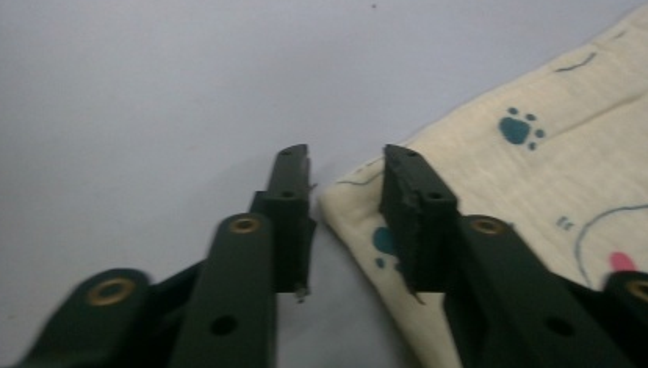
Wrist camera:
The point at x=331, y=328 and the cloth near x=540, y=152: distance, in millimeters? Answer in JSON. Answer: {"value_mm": 96}
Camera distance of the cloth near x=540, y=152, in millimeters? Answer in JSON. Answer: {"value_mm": 122}
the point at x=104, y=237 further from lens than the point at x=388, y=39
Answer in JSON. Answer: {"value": false}
